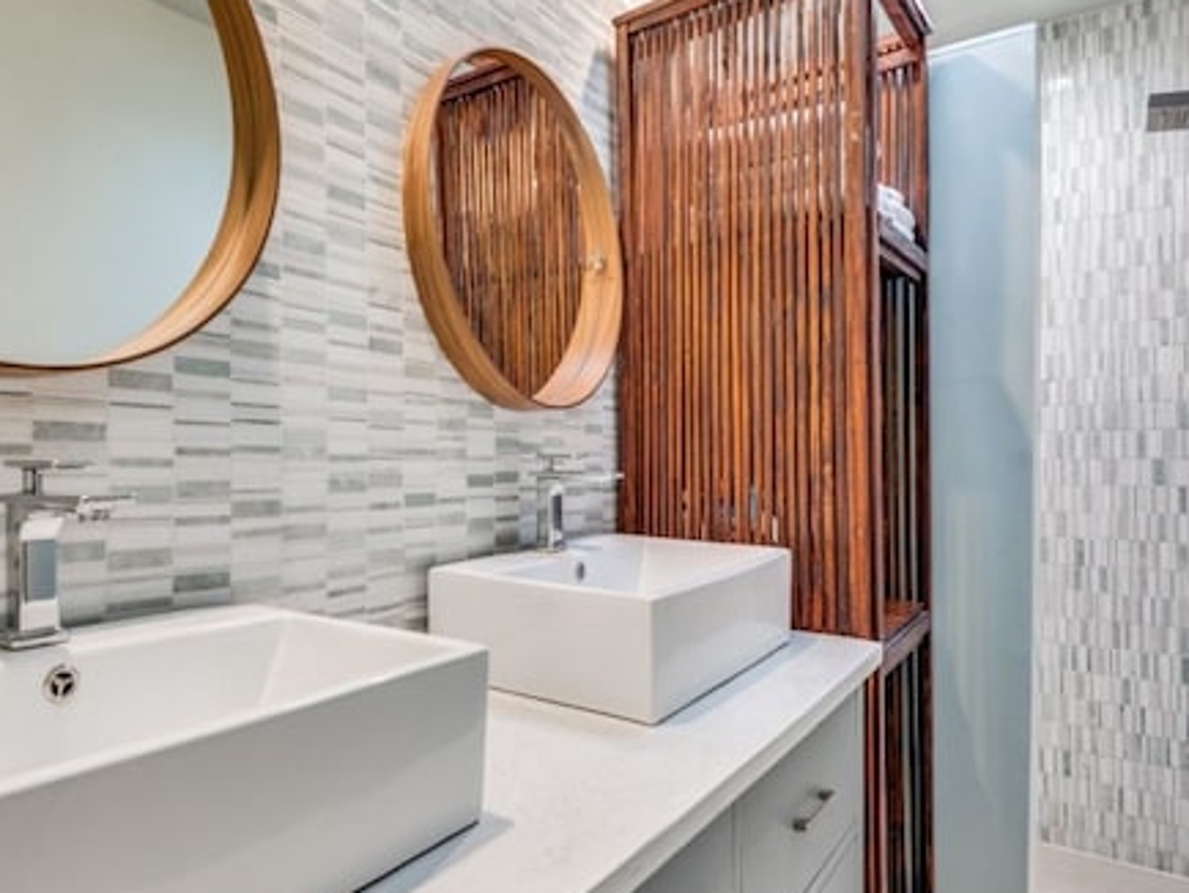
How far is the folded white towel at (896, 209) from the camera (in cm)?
162.5
